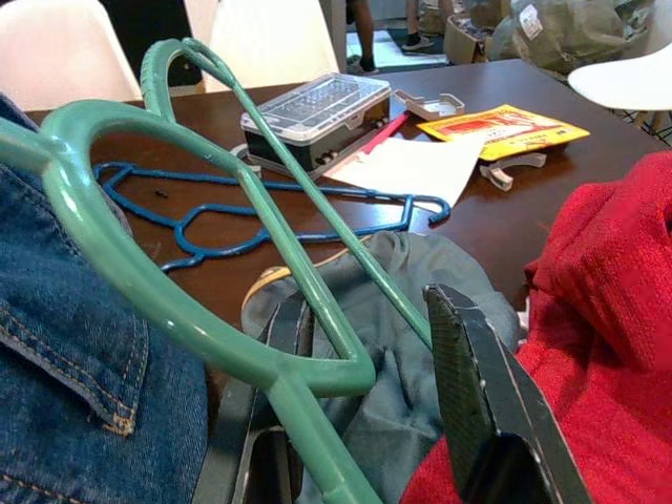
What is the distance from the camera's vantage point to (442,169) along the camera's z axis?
411mm

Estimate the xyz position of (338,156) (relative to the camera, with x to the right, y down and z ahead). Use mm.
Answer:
(-2, -98, 449)

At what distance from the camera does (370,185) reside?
407 mm

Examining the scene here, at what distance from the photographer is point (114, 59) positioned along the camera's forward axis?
0.927 m

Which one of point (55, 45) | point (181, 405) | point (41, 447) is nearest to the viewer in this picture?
point (41, 447)

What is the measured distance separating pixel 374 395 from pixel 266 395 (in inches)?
5.17

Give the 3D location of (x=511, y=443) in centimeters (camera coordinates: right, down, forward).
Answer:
(2.6, 2.9, 6.5)

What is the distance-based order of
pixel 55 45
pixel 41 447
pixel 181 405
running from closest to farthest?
1. pixel 41 447
2. pixel 181 405
3. pixel 55 45

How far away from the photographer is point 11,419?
13.2cm

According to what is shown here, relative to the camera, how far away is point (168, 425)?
18.3 centimetres

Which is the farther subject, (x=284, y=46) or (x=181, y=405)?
(x=284, y=46)

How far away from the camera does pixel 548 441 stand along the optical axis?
6.4cm

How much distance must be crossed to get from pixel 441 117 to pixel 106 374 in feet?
1.495

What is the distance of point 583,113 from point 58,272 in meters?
0.542

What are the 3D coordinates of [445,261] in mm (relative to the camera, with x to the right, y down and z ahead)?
(64, 7, 260)

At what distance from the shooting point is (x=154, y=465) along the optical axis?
0.556 feet

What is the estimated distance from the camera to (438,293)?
104 mm

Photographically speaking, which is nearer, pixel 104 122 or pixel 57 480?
pixel 104 122

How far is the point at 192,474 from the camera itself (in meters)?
0.182

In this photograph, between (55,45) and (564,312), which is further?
(55,45)

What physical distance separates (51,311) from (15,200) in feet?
0.227

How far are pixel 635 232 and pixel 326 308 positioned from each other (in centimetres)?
11.5
